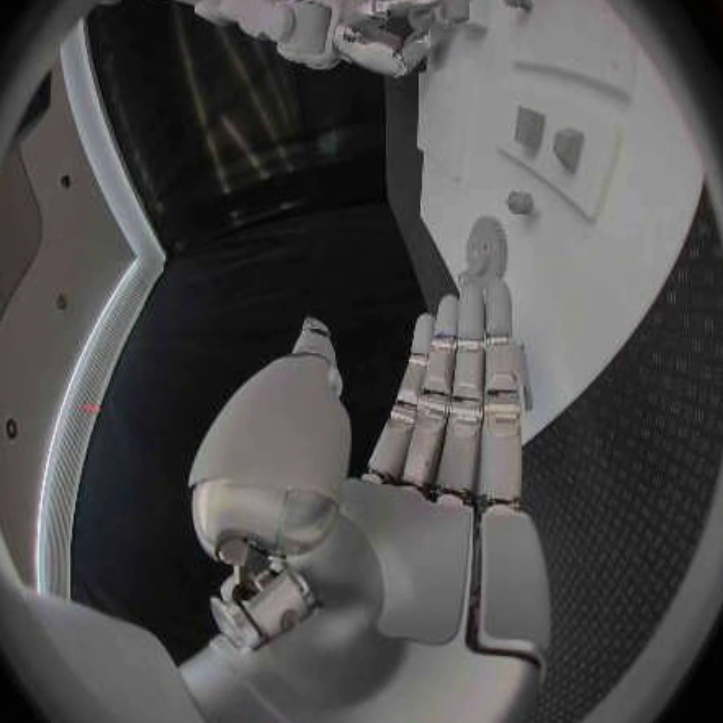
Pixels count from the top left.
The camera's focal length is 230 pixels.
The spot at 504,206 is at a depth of 6 inches.
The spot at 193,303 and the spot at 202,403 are 23 inches apart.
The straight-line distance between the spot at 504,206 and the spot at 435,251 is 7 inches.
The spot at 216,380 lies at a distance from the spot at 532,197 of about 36 inches.
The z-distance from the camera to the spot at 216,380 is 28 inches.
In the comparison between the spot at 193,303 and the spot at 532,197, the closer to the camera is the spot at 532,197.
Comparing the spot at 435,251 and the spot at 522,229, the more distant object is the spot at 435,251.
